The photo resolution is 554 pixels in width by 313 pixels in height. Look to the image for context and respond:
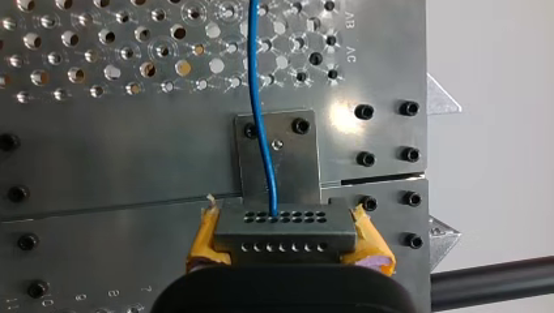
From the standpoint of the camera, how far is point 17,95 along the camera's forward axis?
0.732 feet

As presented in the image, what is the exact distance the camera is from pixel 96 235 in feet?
0.79

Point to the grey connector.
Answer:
(281, 227)

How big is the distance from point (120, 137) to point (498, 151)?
269mm

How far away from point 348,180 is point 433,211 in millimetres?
96

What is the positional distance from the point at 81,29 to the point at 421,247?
25.2 centimetres

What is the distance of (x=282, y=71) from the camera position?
9.44 inches

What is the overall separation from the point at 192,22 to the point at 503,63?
218 mm

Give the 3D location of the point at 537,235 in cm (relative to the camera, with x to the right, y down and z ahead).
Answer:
(21.3, 5.6, 32.5)

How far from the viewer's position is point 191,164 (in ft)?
0.79

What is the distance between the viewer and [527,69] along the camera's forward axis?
0.29 m

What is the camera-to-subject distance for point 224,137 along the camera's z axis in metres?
0.24

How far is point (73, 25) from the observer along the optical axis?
221 millimetres

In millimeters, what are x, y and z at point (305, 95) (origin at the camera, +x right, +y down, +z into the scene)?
(16, -45, 244)

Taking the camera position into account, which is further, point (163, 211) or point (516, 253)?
point (516, 253)

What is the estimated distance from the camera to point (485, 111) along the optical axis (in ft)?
0.95
